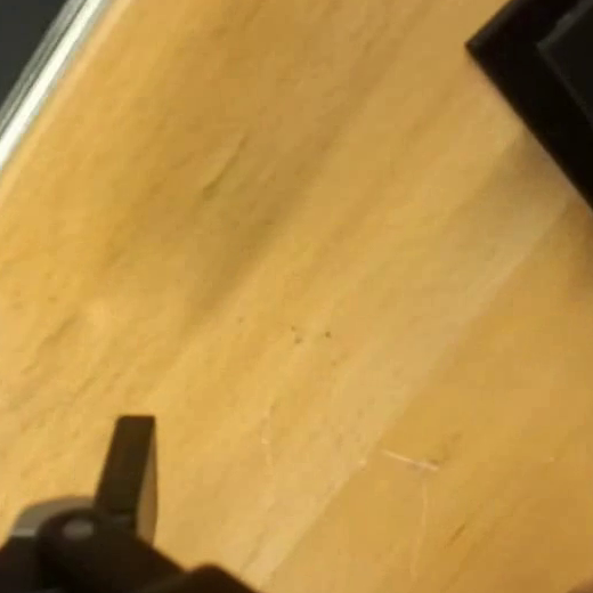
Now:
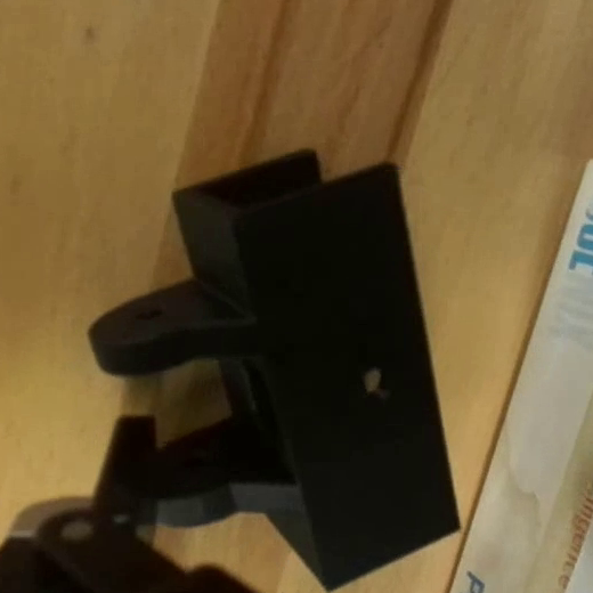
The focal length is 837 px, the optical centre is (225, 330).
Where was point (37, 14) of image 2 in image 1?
out of view
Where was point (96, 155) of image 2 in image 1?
out of view
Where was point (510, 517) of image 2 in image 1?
out of view
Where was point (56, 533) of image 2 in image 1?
on the gripper
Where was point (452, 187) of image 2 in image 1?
out of view
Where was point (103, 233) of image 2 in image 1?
out of view
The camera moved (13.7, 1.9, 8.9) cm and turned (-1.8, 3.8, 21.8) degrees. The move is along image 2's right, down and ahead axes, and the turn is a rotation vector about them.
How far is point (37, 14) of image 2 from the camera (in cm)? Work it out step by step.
Match in image 1: out of view, so can't triangulate
Estimated depth ≈ 14.4 cm
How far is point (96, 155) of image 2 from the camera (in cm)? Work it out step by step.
Match in image 1: out of view, so can't triangulate
Estimated depth ≈ 15.4 cm
